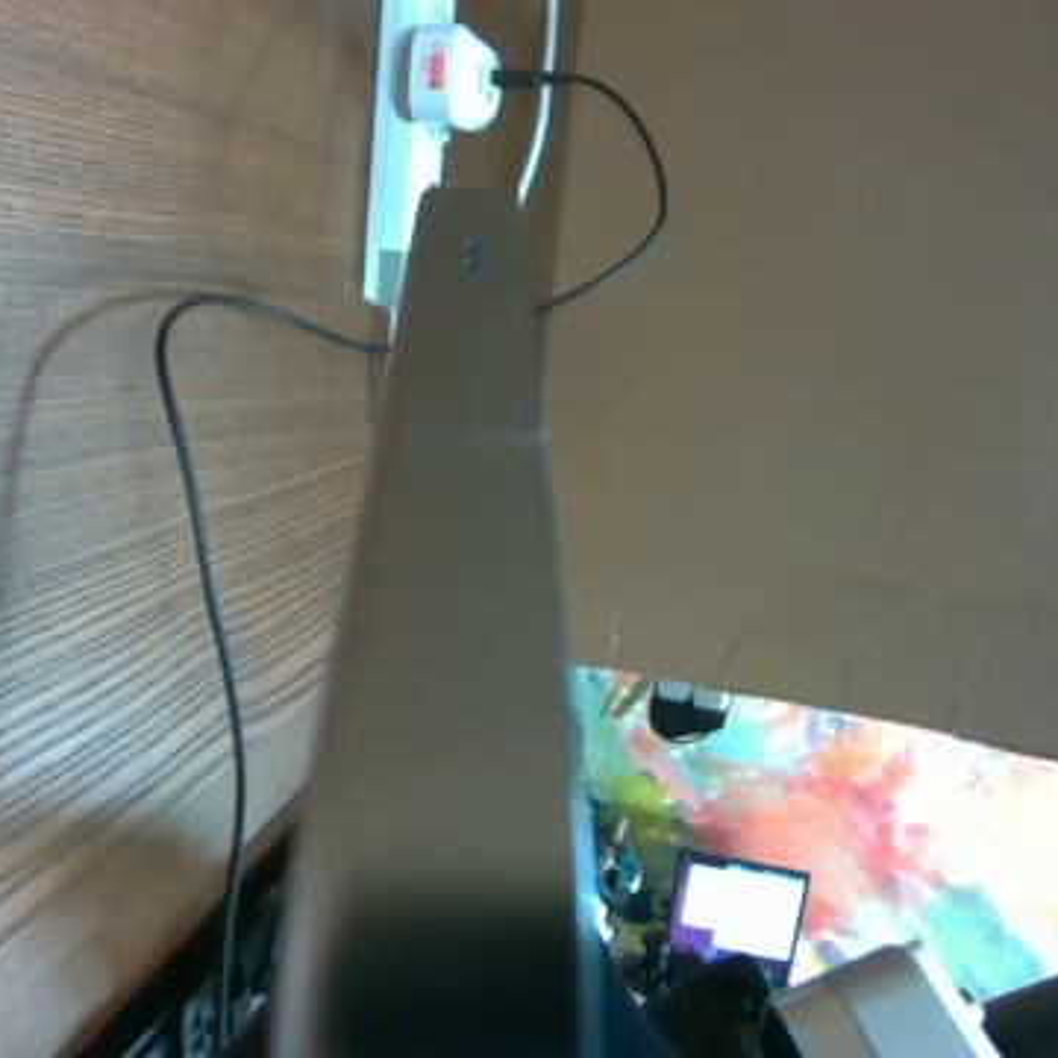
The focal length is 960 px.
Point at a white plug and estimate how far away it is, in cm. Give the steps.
Location: (454, 98)
Opposite edges: (409, 77), (492, 77)
Size in pixels = 492 - 409 = 83 px
Physical size ~ 4.5 cm
Depth = focal length * physical size / size in pixels = 960 * 4.5 / 83 = 52.0 cm
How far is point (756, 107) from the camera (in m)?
0.838
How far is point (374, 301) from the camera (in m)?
0.555
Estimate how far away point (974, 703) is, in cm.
90.0
